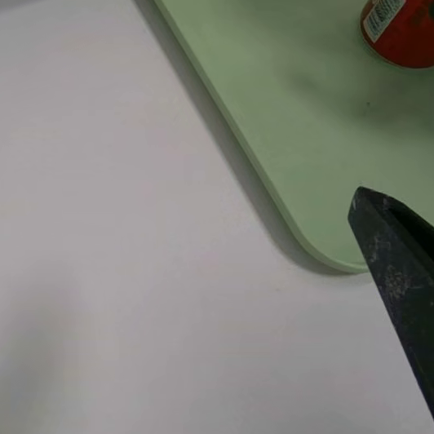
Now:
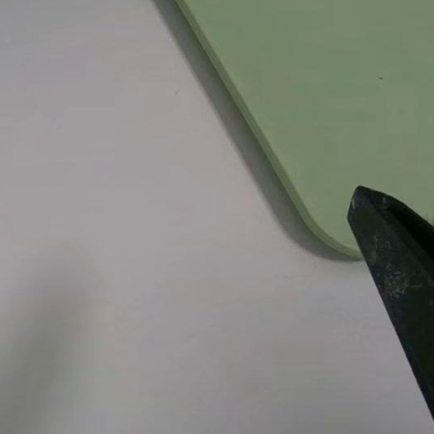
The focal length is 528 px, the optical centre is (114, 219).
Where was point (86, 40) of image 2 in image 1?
[89, 69]
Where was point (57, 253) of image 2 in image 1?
[62, 268]
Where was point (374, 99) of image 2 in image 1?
[362, 122]
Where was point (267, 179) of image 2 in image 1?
[261, 199]
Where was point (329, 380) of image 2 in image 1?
[321, 389]
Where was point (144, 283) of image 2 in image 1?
[145, 296]
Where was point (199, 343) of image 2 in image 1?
[197, 354]
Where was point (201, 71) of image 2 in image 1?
[198, 97]
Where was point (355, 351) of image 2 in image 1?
[346, 361]
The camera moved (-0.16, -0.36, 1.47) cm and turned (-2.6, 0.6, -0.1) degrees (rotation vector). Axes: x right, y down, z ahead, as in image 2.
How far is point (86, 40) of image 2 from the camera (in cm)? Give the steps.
Same point in image 1: (89, 69)
Lens distortion: small
Corrected for the turn = (89, 69) rotated by (2.6, -0.6, 0.1) degrees = (83, 43)
Parallax in x = 83 - 86 = -3 px, too small to triangulate
Estimated depth ≈ 28.0 cm
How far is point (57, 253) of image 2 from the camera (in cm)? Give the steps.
Same point in image 1: (62, 268)
Lens distortion: small
Corrected for the turn = (62, 268) rotated by (2.6, -0.6, 0.1) degrees = (57, 244)
Parallax in y = 244 - 253 = -9 px, too small to triangulate
Estimated depth ≈ 23.7 cm
